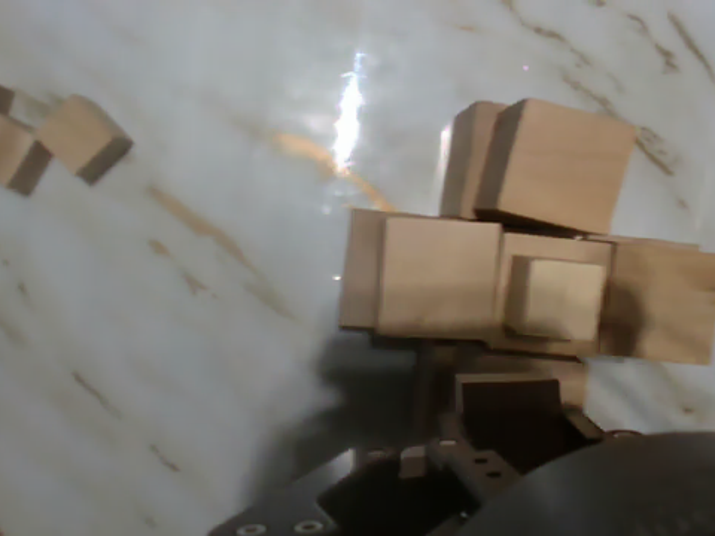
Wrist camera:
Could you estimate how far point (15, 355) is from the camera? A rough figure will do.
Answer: ~39 centimetres
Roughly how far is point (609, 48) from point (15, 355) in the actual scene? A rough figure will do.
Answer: ~38 centimetres
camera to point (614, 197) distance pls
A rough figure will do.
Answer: ~28 centimetres
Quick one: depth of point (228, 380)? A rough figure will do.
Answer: ~39 centimetres
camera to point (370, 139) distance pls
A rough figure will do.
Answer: ~38 centimetres
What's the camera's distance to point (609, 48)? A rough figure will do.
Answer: ~38 centimetres
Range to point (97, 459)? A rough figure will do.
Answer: ~39 centimetres
